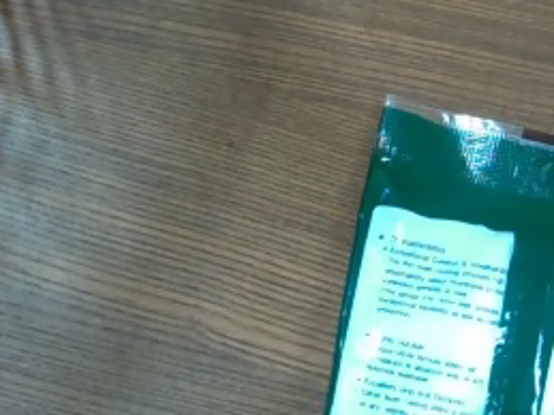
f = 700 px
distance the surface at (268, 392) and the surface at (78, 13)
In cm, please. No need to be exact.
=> Somewhere around 17cm.
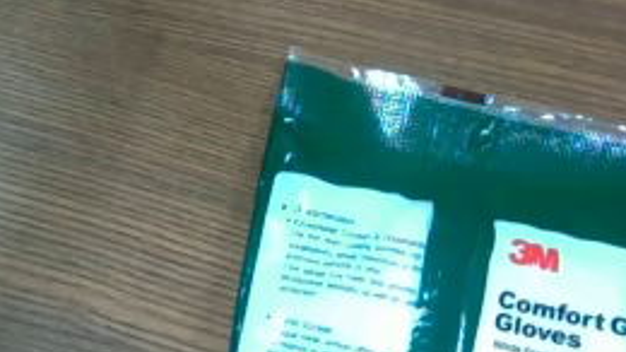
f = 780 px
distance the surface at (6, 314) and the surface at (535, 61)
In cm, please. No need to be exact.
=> Somewhere around 20cm.
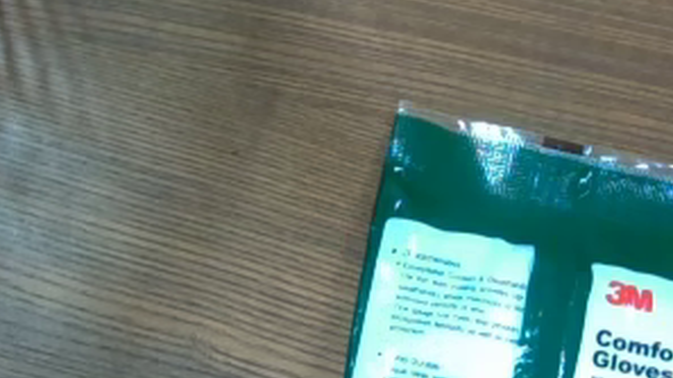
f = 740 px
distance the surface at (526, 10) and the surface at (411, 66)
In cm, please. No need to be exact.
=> Somewhere around 5cm.
